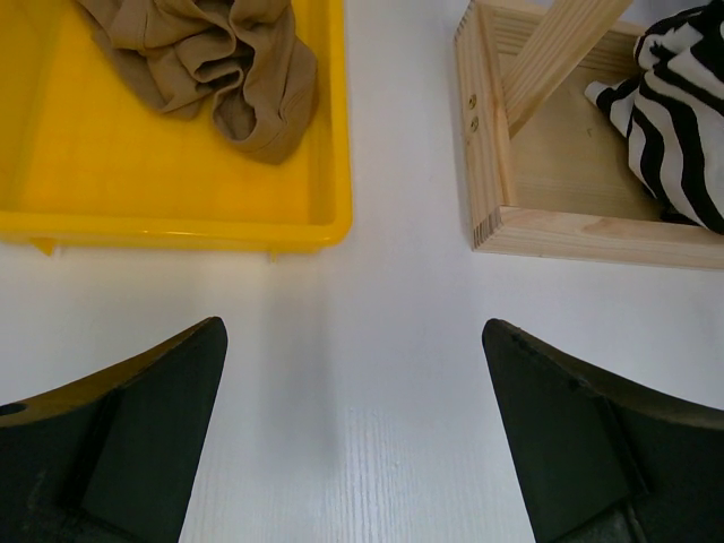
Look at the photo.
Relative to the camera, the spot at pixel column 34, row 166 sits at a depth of 0.314m.
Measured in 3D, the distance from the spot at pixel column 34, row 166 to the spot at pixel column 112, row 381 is 0.308m.
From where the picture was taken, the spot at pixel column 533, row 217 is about 0.327m away.
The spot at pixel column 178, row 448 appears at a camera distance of 0.109m.
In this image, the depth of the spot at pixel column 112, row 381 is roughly 0.090m.
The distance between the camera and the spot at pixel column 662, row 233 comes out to 0.349m.
